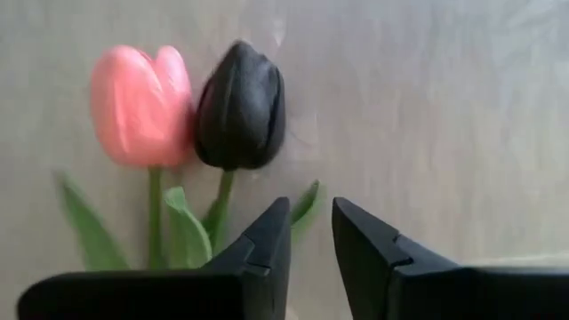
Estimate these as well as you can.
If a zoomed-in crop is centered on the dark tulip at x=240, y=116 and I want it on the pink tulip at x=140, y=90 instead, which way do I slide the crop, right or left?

left

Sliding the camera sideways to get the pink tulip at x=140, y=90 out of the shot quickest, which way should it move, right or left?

right

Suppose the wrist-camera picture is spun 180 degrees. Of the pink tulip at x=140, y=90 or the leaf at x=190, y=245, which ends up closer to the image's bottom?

the pink tulip

